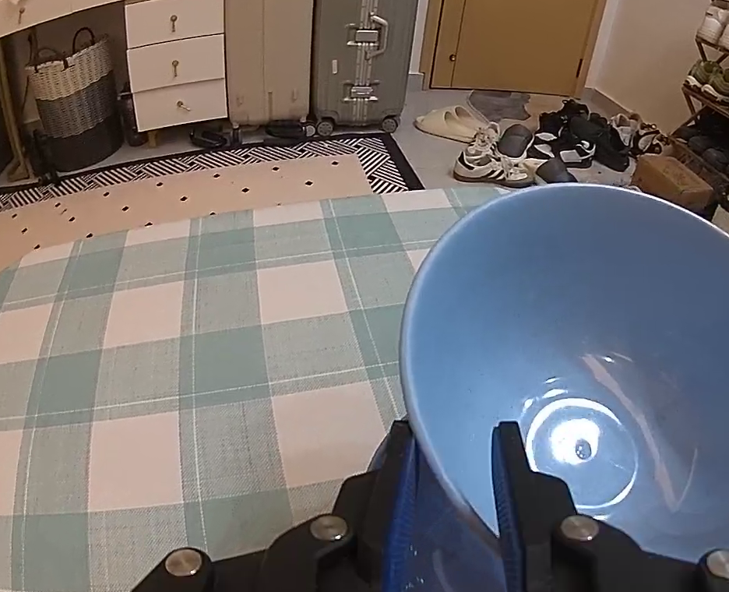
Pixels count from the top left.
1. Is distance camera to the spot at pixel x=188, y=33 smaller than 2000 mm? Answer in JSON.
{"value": true}
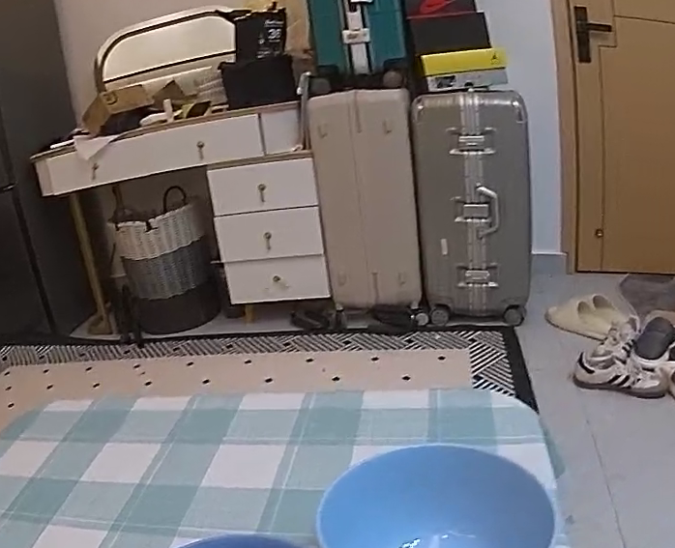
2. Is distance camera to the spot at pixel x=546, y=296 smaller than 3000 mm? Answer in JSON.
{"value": true}
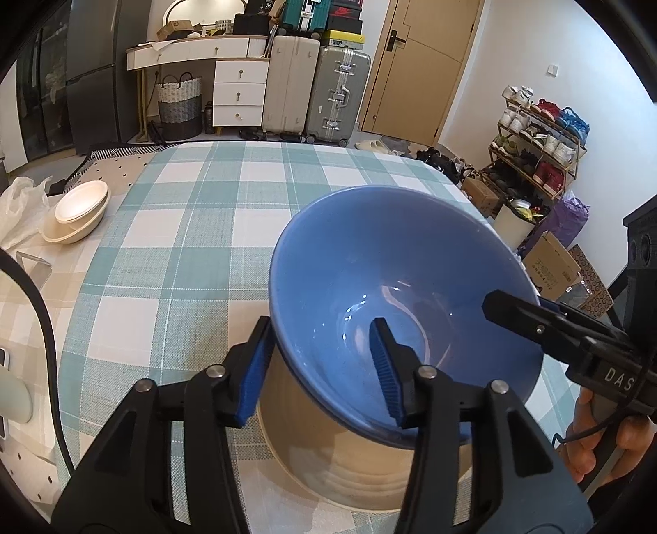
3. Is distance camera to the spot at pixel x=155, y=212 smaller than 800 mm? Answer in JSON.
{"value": true}
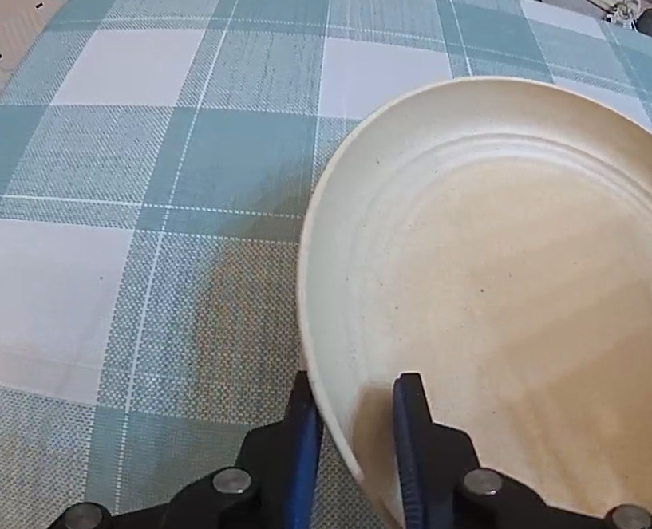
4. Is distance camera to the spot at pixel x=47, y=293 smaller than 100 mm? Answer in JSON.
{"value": false}
